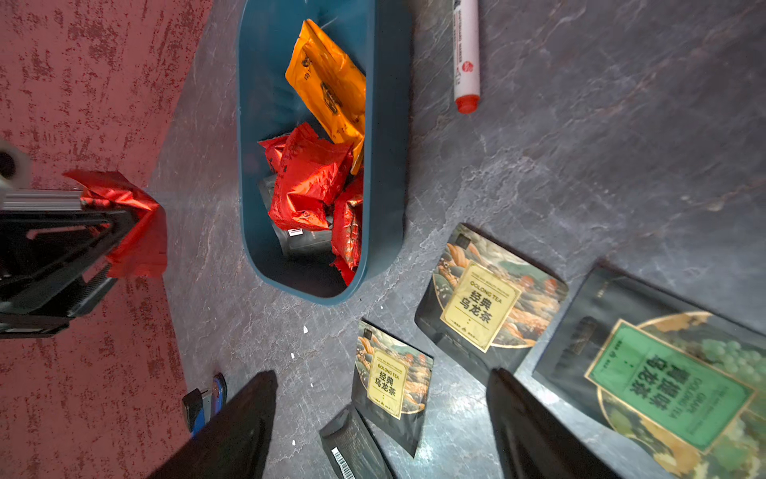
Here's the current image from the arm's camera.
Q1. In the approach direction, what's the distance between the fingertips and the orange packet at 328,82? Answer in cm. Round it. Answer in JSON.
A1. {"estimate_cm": 21}

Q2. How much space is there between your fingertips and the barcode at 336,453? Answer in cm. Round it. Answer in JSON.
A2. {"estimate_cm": 28}

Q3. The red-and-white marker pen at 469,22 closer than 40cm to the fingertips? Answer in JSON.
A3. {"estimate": true}

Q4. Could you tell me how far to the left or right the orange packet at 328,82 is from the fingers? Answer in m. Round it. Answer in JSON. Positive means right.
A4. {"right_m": -0.05}

